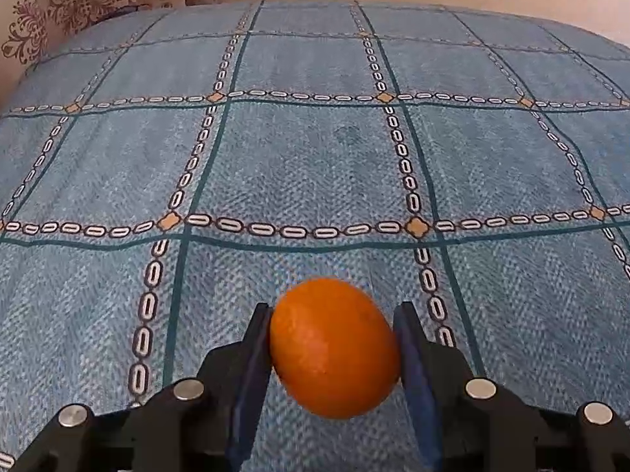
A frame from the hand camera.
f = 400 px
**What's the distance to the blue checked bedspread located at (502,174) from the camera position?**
About 23.7 cm.

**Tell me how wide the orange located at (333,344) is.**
About 3.3 cm.

